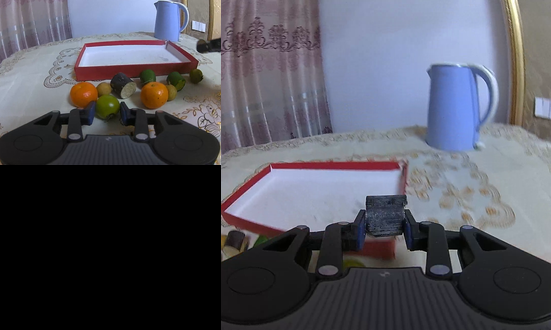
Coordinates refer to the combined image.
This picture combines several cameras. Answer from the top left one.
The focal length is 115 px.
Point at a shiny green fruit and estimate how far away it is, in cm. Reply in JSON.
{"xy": [107, 106], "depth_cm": 13.6}
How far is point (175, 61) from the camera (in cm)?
31.2
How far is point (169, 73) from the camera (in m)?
0.24
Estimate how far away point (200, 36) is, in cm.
82.9
